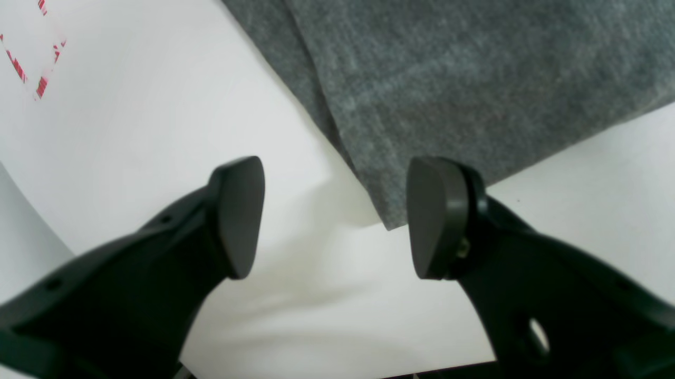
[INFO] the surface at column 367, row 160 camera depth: 0.162 m.
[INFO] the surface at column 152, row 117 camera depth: 0.209 m.
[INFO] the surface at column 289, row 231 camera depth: 0.212 m.
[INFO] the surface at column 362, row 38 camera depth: 0.137 m.
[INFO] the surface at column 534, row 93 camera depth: 0.129 m.
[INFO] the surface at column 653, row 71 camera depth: 0.114 m.
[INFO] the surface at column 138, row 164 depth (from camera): 0.237 m.
